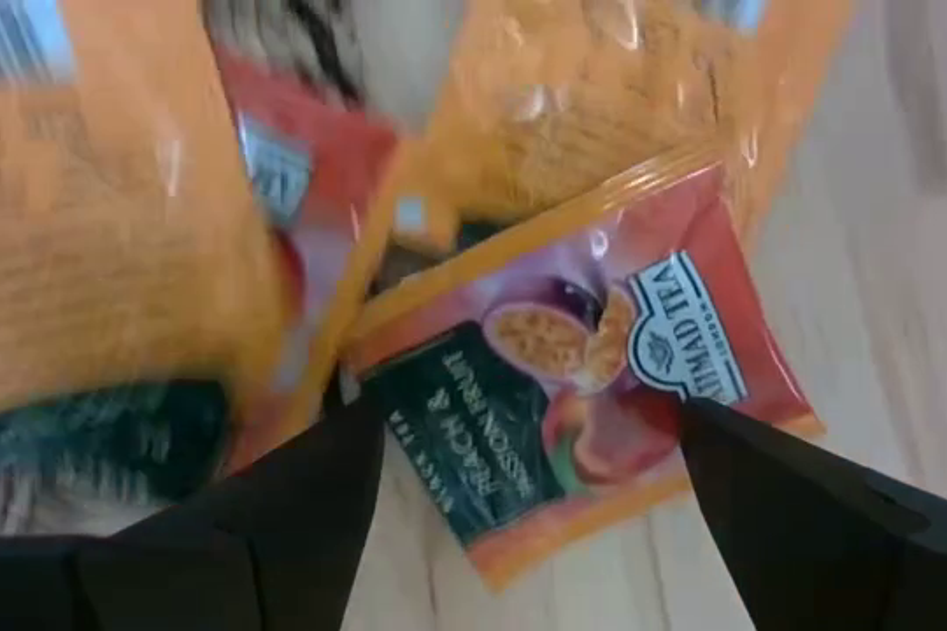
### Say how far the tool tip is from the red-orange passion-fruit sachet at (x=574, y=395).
0.9cm

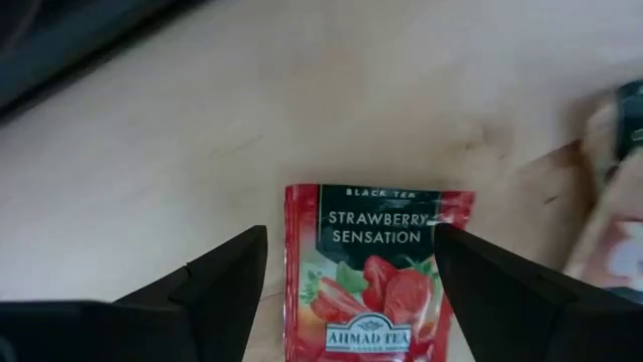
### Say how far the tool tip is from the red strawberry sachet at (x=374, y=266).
1.4cm

